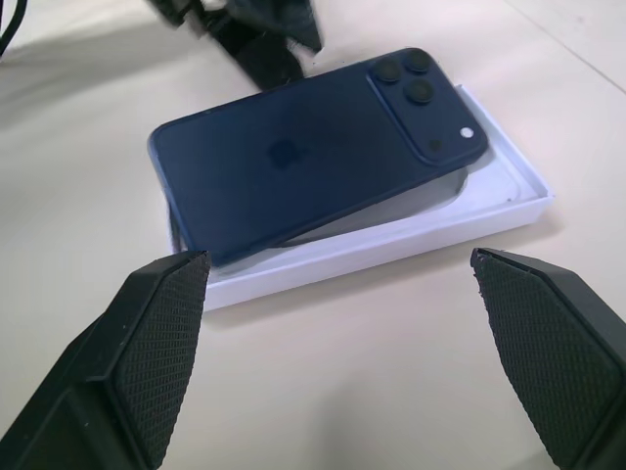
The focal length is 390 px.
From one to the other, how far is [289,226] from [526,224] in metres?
0.121

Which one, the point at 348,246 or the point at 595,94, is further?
the point at 595,94

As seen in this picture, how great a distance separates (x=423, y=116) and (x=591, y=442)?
0.169m

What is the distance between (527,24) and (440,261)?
0.238 m

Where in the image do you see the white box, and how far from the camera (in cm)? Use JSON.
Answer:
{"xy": [495, 211], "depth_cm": 17.8}

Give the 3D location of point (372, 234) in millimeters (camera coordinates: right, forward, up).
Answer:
(29, 177, 0)

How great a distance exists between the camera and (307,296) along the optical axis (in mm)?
173

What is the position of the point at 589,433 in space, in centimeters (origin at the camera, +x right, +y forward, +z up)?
(4.5, 6.1, -3.2)

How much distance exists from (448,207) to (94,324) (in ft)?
0.544

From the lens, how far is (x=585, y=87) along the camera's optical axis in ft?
0.830

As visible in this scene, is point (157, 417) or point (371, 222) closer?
point (157, 417)

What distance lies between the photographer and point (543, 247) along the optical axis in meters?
0.184

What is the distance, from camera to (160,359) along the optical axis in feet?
0.228

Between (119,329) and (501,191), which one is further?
(501,191)

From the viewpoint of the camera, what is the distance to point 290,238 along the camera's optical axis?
0.558 ft

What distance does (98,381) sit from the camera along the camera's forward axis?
5.5 cm

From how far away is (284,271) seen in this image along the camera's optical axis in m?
0.163

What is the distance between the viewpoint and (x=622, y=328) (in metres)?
0.063
